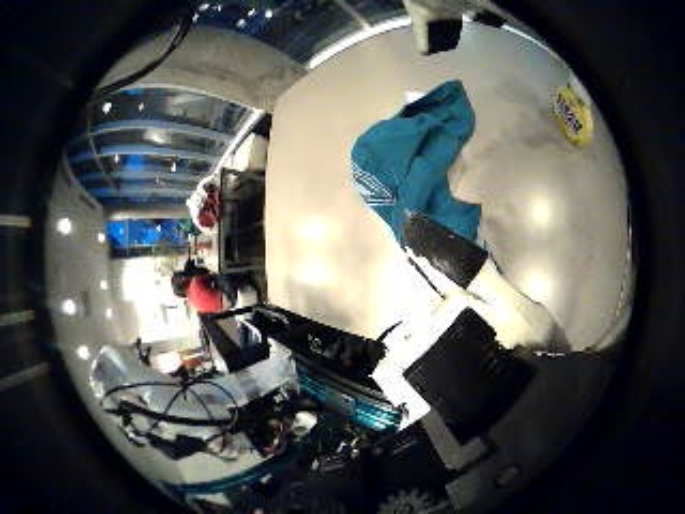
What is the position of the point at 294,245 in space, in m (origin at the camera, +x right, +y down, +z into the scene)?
(-0.142, -0.024, 0.475)

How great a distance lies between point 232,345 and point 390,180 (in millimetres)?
892

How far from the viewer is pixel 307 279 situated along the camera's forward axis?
0.443m

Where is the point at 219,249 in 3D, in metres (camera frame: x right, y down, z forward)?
(-0.972, -0.031, 1.098)

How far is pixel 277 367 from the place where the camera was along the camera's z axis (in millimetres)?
392

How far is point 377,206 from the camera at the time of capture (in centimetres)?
30.0

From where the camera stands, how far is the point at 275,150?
0.545 metres

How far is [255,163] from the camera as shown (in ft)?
5.124

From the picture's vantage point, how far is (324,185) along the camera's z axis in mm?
397

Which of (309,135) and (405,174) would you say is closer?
(405,174)

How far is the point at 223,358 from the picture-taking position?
47.7cm

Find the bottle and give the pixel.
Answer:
[570,112]

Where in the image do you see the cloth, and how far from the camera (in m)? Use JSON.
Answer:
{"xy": [416, 150], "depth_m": 0.181}

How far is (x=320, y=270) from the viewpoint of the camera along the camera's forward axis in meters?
0.413

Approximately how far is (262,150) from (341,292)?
2.024 m

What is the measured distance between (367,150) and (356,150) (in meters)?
0.030

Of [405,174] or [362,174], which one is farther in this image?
[362,174]

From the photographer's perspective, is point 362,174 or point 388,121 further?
point 362,174

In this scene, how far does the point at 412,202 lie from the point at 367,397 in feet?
1.262
